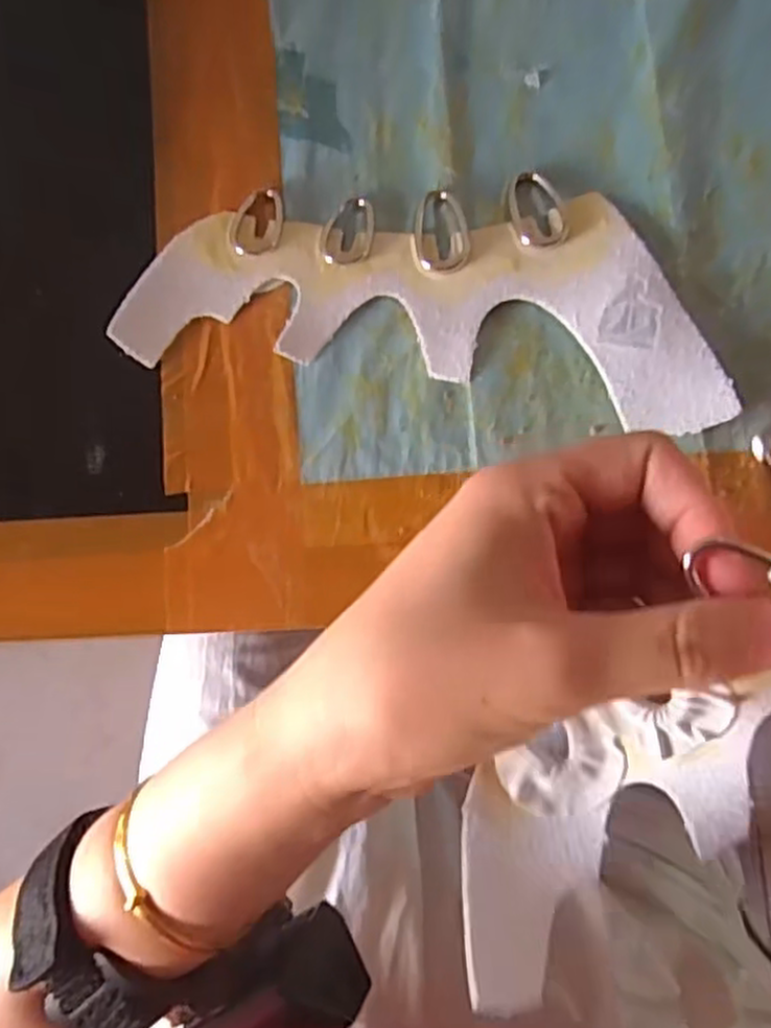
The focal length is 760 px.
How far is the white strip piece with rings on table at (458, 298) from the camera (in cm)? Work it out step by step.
Edge pixels: (110, 322), (740, 401)
True size ≈ 23.3 cm
Size in the image = √((740 - 110)² + (401 - 322)²) = 635 px
Depth = focal length × true size / size in the image = 760 × 23.3 / 635 = 27.9 cm
